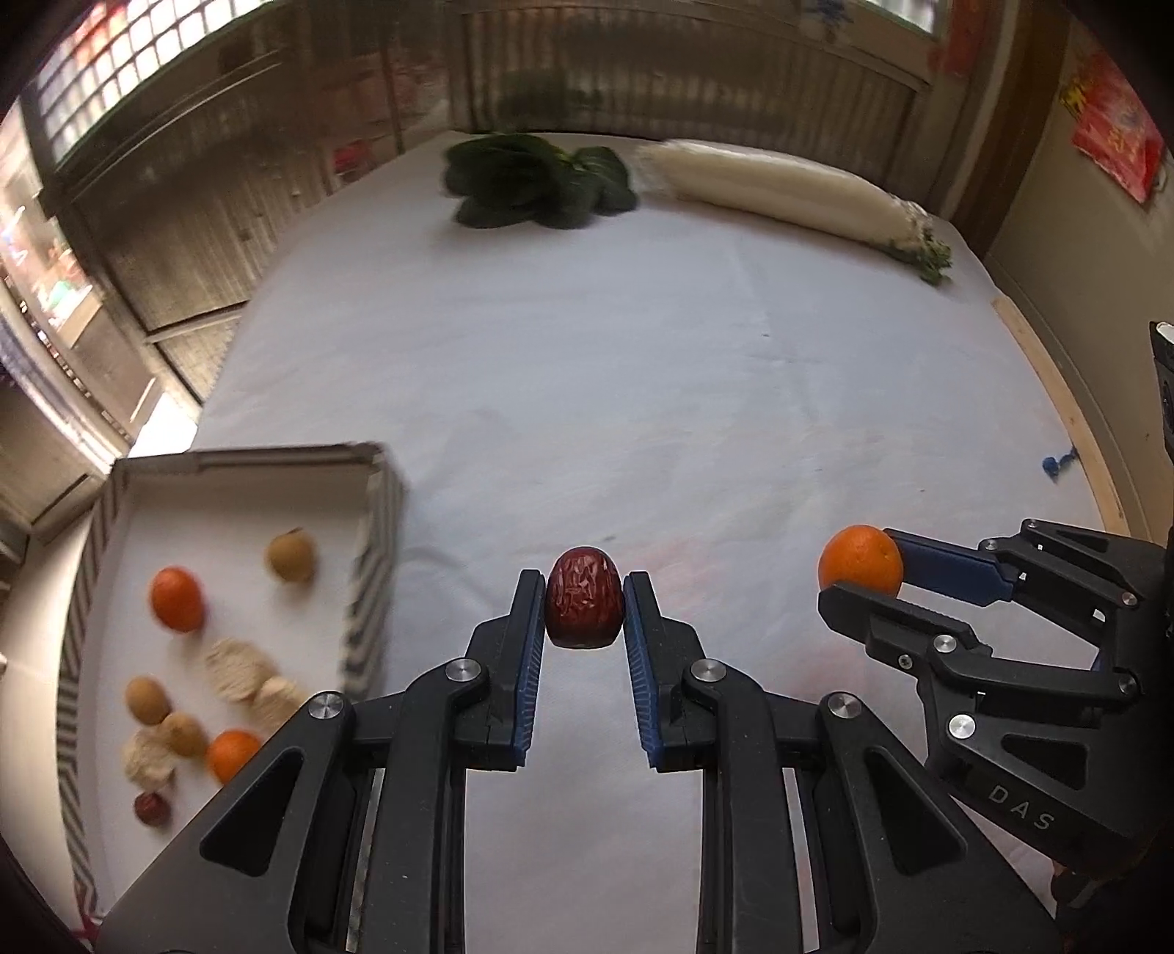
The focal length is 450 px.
> More than 2 in wide: is that true of the brown fruit at <585, 594>?
[A] No
[B] Yes
A
> Could you check which is nearer to the camera, the brown fruit at <585, 594> or the tray?
[A] the tray
[B] the brown fruit
B
> Tell me the distance between the tray at <205, 511> and the brown fruit at <585, 594>.
[A] 5.3 in
[B] 16.0 in
[C] 3.1 in
[D] 9.2 in
D
